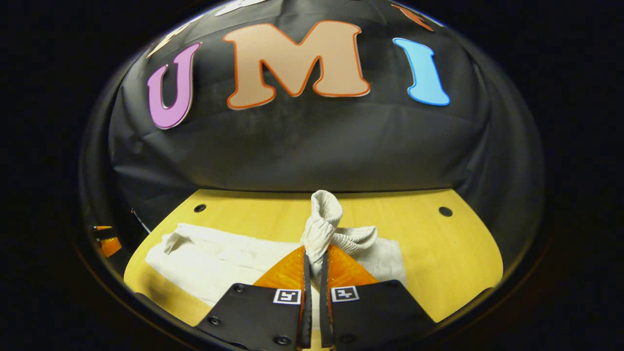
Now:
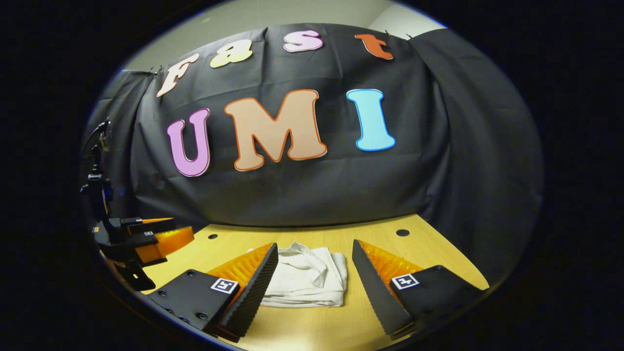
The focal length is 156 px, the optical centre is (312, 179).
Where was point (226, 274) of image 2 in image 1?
on the gripper
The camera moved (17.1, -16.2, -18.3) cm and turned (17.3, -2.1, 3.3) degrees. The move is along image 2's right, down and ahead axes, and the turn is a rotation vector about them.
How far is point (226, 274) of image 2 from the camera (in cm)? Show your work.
In image 1: it moves with the camera, so can't triangulate
Estimated depth ≈ 7.7 cm
